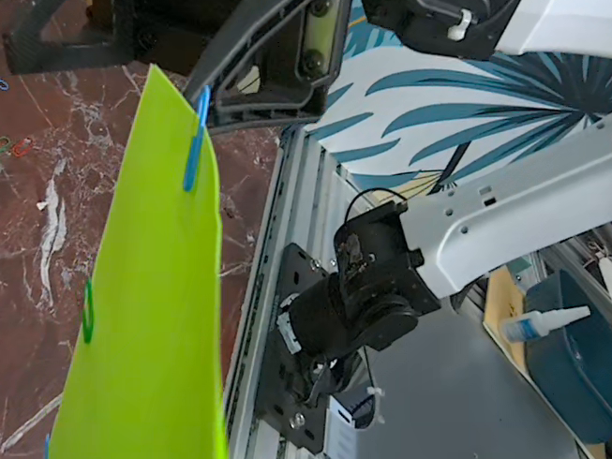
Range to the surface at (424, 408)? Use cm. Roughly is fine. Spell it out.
seventy-one centimetres
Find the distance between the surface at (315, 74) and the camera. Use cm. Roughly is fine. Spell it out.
twenty-three centimetres
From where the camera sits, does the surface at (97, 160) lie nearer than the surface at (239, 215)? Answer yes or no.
yes
